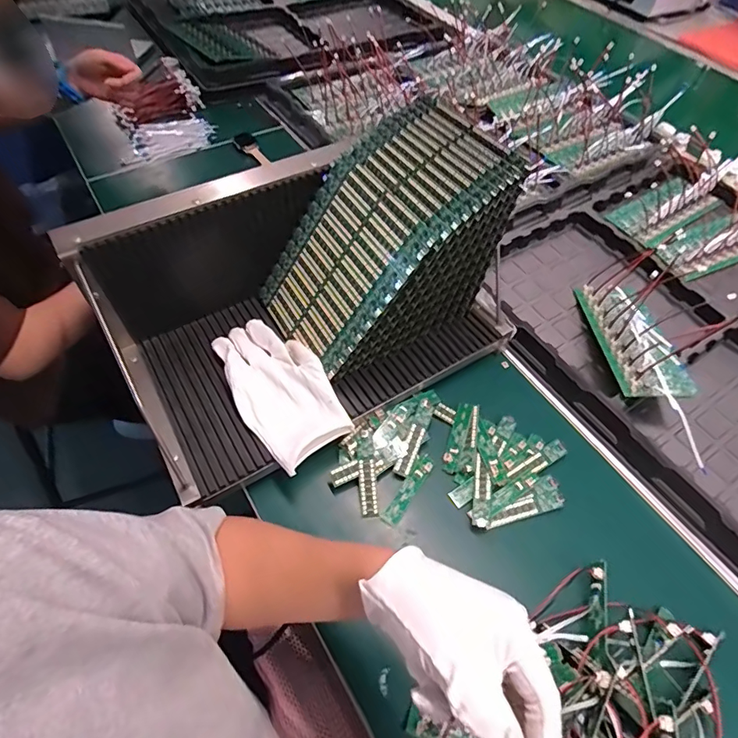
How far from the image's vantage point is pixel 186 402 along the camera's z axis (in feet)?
1.624

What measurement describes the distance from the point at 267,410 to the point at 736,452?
0.517 meters

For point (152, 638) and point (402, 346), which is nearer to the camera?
point (152, 638)

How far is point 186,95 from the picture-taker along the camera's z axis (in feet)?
2.769

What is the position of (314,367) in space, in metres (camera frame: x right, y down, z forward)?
(-0.058, -0.002, 0.503)

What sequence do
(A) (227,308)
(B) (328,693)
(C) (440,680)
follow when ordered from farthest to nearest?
1. (A) (227,308)
2. (B) (328,693)
3. (C) (440,680)

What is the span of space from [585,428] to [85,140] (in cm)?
92.8

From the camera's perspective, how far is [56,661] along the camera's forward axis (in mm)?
198

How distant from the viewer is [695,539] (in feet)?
1.579

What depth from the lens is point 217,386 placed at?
0.502 metres

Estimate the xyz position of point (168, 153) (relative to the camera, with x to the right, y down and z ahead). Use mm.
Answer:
(-341, -366, 799)

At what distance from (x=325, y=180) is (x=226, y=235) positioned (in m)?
0.122

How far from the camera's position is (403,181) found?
18.36 inches

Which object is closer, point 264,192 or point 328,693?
point 328,693

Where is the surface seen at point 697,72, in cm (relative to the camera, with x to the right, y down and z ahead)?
(86.6, -78.2, 123.8)

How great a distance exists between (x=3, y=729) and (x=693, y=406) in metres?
0.648

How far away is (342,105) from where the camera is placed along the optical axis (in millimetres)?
828

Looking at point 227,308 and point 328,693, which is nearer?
point 328,693

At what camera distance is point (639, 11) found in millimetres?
1241

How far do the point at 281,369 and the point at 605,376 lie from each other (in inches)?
15.22

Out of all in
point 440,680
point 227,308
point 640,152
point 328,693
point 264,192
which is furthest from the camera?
point 640,152

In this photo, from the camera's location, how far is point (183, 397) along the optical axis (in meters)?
0.498

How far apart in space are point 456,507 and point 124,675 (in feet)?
1.068
